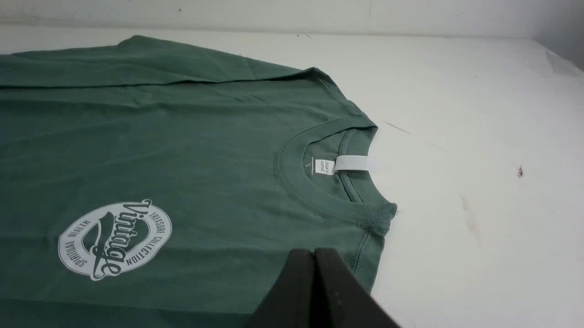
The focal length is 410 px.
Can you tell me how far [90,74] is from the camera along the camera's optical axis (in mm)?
568

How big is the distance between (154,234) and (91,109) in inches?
9.47

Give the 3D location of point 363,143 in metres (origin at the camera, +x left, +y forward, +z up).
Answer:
(-0.070, 0.459, 0.031)

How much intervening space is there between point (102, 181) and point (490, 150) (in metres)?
0.402

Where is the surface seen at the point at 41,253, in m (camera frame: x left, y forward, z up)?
(0.194, 0.311, -0.062)

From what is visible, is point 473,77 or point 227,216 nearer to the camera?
point 227,216

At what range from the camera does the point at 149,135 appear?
0.455 m

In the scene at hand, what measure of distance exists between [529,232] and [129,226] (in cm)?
33.9

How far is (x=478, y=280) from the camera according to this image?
315 millimetres

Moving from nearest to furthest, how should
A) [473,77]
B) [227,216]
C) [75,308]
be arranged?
[75,308]
[227,216]
[473,77]

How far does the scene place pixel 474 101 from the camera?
0.553 m

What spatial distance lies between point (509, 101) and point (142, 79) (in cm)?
49.6

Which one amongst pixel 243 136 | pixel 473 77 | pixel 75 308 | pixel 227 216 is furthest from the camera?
pixel 473 77

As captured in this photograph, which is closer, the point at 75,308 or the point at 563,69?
the point at 75,308

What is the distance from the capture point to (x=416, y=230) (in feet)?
1.163

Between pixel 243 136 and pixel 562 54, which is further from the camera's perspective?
pixel 562 54

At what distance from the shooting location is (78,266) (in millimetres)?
303

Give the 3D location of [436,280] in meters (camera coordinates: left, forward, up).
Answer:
(-0.102, 0.313, -0.083)

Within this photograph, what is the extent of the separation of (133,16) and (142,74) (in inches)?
9.19

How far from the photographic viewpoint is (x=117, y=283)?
29.2 cm

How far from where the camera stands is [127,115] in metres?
0.486

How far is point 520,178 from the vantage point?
421mm

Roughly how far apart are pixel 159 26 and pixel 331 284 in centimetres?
76.7
